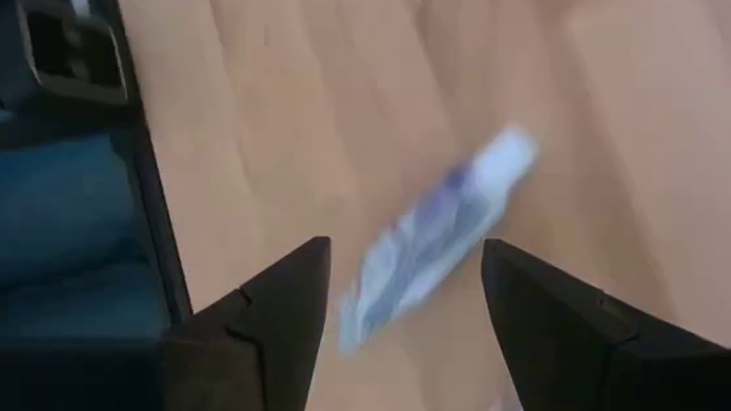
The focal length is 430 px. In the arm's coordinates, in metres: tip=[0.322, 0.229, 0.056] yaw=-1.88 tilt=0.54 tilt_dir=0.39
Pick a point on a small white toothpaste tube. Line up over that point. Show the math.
Small white toothpaste tube: pixel (420, 249)
Where the gripper would land: (454, 237)
Error right in the picture: about -0.012 m
Error up in the picture: about -0.005 m
Picture right, in the arm's axes = (cos(yaw), sin(yaw)) = (cos(-1.88), sin(-1.88)) = (-0.304, -0.953)
Picture up, in the arm's axes = (-sin(yaw), cos(yaw)) = (0.953, -0.304)
Move = error right * picture right + error up * picture up = -0.012 * (-0.304, -0.953) + (-0.005) * (0.953, -0.304) = (-0.001, 0.013) m
Goal = tip + move = (0.322, 0.229) + (-0.001, 0.013) = (0.321, 0.242) m
Distance to move = sqrt((-0.001)^2 + 0.013^2) = 0.013 m
Lined up before moving (within 0.02 m)? 0.013 < 0.02, so yes
